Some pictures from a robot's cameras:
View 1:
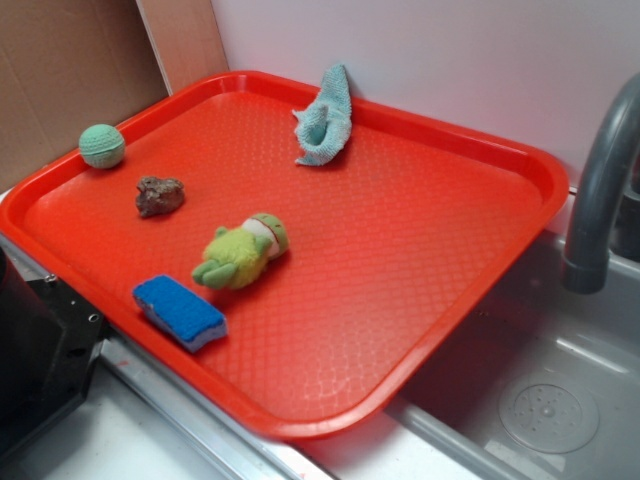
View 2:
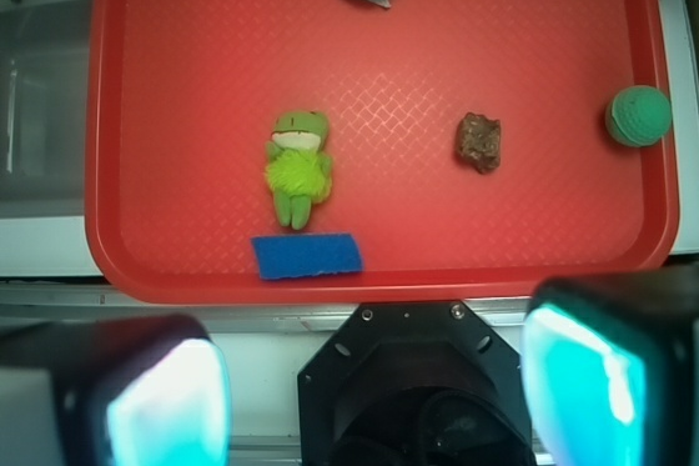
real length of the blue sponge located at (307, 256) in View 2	2.7 inches
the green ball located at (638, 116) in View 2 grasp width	1.7 inches
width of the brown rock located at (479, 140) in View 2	1.2 inches
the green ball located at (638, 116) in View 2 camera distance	10.3 inches
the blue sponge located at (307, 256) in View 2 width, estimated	1.2 inches
